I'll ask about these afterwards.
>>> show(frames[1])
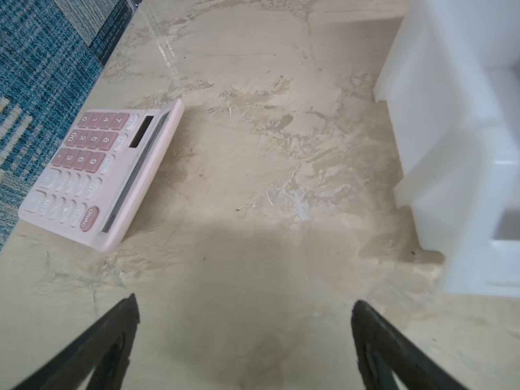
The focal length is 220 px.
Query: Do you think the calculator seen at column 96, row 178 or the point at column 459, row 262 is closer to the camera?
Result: The point at column 459, row 262
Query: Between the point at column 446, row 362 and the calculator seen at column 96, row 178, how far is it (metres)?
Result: About 0.255 m
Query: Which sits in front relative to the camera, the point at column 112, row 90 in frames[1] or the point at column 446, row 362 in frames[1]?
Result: The point at column 446, row 362 in frames[1]
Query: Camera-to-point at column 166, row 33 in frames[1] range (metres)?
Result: About 0.279 m
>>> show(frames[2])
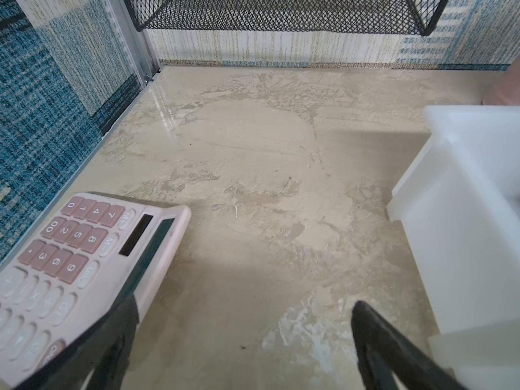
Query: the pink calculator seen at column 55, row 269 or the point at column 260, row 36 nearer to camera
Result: The pink calculator seen at column 55, row 269
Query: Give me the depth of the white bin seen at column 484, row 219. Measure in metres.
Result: About 0.110 m
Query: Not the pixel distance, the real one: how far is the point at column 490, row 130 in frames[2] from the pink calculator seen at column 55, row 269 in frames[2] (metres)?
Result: About 0.312 m
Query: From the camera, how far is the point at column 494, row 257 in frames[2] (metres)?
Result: About 0.107 m
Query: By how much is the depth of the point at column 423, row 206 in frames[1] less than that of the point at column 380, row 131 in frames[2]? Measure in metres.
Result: 0.124 m
